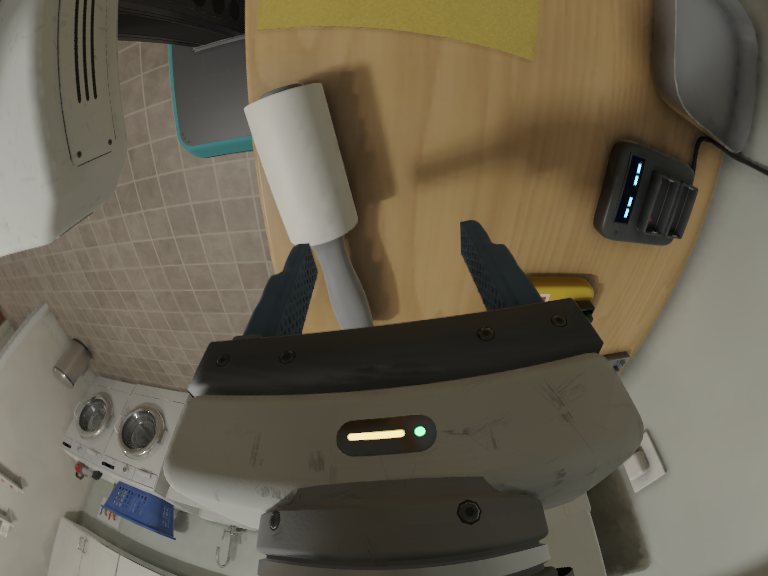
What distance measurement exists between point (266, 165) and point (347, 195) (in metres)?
0.06

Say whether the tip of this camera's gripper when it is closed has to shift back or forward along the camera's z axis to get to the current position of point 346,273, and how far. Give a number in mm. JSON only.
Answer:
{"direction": "forward", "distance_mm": 68}

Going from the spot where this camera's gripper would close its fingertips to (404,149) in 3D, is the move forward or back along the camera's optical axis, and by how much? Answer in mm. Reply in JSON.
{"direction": "forward", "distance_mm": 44}

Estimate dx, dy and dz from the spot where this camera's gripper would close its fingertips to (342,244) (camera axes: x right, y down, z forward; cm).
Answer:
(-3.2, -0.9, 5.5)

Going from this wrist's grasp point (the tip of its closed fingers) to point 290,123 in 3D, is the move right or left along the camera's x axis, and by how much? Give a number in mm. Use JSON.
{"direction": "left", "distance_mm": 54}

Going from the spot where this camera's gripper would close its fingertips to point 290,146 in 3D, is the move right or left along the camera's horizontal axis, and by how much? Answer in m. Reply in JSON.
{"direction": "left", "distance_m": 0.055}

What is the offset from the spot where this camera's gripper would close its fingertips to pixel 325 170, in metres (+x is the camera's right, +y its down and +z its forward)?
(-0.037, -0.049, 0.009)

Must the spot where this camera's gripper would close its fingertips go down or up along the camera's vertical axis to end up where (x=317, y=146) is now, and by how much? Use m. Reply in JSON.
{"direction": "up", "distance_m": 0.061}

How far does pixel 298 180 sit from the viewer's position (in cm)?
16.8

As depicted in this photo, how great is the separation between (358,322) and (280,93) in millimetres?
185

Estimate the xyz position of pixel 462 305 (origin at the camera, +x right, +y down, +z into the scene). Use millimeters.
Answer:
(79, 18, 296)

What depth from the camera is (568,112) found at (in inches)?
7.19

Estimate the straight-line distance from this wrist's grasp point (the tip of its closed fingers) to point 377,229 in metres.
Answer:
0.09

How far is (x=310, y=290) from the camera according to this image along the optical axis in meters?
0.15

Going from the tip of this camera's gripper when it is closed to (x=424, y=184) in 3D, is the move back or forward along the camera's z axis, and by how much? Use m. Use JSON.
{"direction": "forward", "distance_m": 0.061}

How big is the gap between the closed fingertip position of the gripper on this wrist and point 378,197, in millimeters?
82

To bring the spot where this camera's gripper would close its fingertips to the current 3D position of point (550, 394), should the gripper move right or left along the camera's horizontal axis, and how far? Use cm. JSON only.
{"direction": "right", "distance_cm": 3.3}

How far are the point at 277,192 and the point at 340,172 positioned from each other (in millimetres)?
42

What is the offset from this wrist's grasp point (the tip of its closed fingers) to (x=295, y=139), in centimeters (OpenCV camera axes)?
(-5.2, -6.3, -0.9)

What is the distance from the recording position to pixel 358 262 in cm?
26.3
